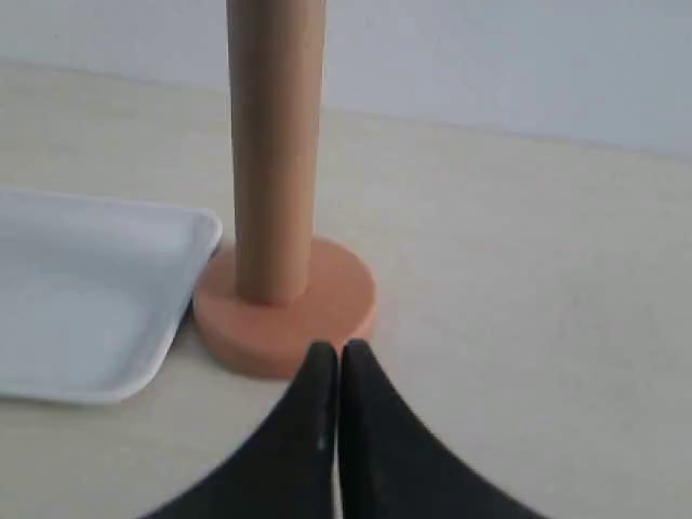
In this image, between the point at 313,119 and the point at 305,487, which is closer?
the point at 305,487

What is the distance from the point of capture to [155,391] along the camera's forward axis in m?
0.320

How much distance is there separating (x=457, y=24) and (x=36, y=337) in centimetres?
50.5

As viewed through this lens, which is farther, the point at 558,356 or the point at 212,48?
the point at 212,48

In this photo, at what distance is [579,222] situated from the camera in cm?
50.2

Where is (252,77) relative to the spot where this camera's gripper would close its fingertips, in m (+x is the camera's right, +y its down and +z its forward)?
(-0.045, -0.111, 0.145)

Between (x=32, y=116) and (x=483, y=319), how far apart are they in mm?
545

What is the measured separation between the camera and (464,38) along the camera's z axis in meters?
0.599

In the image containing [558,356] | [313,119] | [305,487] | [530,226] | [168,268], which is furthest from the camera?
[530,226]

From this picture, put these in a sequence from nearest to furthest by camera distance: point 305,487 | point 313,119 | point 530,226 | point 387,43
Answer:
point 305,487 < point 313,119 < point 530,226 < point 387,43

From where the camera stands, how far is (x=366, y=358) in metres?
0.107

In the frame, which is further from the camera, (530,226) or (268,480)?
(530,226)

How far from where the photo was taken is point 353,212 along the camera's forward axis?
0.493m

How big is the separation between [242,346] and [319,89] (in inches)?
6.28

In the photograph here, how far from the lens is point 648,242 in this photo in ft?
1.576

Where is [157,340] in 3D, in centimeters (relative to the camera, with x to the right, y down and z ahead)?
(-11.9, 6.5, 34.1)

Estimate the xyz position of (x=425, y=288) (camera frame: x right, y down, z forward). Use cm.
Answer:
(6.3, 3.9, 41.2)

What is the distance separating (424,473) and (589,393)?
1.031ft

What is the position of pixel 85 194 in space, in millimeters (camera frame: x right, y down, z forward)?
(-235, -40, 489)

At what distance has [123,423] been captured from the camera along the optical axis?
302 mm

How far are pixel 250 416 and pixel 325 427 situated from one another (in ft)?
0.805

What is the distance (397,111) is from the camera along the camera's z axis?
2.174 feet

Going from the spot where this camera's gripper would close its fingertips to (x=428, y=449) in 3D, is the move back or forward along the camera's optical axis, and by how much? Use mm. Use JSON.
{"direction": "back", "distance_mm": 44}

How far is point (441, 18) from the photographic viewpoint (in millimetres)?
591

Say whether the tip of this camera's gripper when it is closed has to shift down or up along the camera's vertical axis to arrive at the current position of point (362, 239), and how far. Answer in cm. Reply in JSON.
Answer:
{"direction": "up", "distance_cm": 3.0}

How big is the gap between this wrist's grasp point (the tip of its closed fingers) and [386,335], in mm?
253

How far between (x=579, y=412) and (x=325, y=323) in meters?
0.163
